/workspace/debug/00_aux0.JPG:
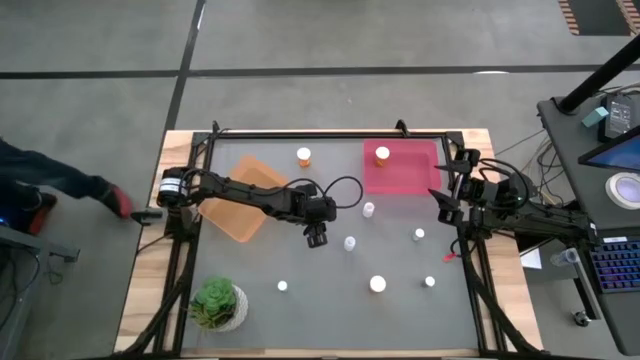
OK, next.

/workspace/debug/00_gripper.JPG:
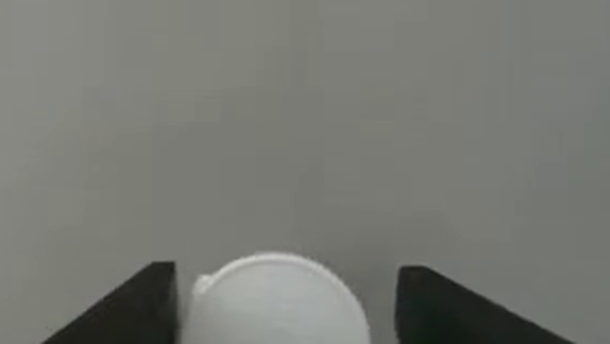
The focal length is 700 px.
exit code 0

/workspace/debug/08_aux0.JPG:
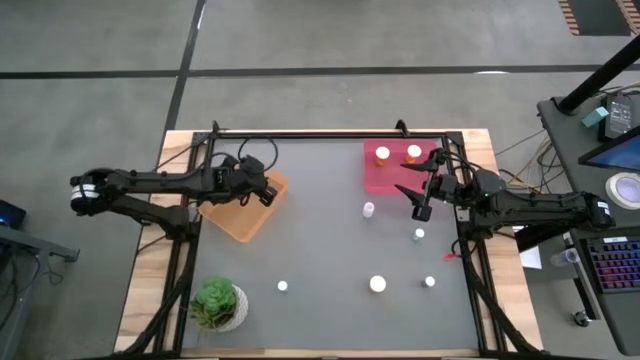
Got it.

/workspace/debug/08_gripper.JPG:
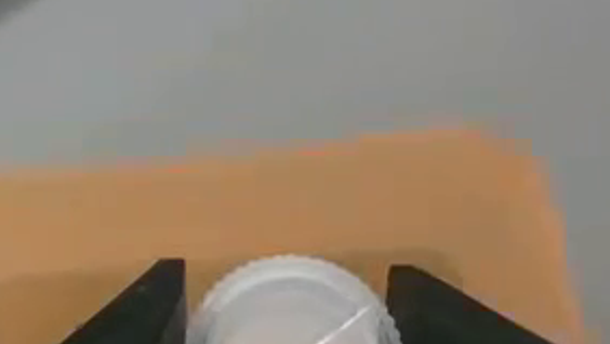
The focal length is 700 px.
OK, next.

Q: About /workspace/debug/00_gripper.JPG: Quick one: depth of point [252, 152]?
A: Roughly 156 millimetres.
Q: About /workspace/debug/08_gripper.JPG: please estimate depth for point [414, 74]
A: About 264 millimetres from the camera.
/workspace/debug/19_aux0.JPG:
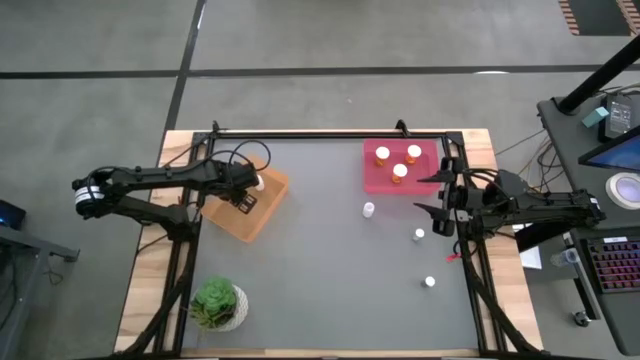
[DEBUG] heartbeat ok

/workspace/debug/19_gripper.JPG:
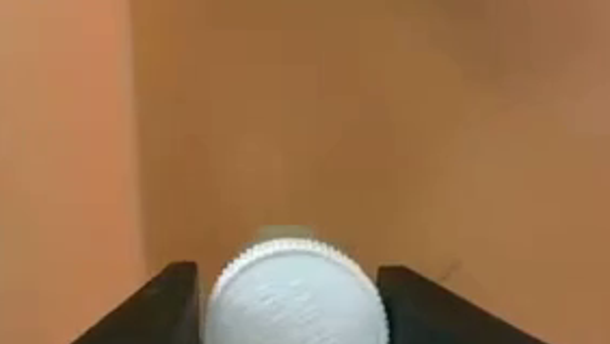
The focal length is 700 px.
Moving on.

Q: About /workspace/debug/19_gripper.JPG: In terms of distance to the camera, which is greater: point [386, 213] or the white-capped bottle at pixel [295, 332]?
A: Point [386, 213] is further.
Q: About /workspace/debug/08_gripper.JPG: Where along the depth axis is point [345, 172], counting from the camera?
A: Roughly 248 millimetres.
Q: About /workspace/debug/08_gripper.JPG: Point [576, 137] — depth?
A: Approximately 252 millimetres.
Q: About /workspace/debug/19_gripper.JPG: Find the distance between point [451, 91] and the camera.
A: Looks like 165 millimetres.
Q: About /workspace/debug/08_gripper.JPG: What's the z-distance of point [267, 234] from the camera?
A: Roughly 239 millimetres from the viewpoint.
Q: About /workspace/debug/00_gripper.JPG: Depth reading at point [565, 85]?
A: Roughly 155 millimetres.
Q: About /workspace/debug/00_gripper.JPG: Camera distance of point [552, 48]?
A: I'd say 156 millimetres.
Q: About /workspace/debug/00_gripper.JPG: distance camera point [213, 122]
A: I'd say 157 millimetres.
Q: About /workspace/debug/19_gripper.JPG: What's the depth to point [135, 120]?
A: Somewhere near 173 millimetres.
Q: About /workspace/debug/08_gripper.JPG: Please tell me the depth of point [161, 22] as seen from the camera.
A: I'd estimate 276 millimetres.
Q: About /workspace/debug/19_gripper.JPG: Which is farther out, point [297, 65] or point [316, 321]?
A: Point [297, 65] is further away.
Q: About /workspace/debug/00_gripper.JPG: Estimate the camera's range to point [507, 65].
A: It's 156 millimetres away.
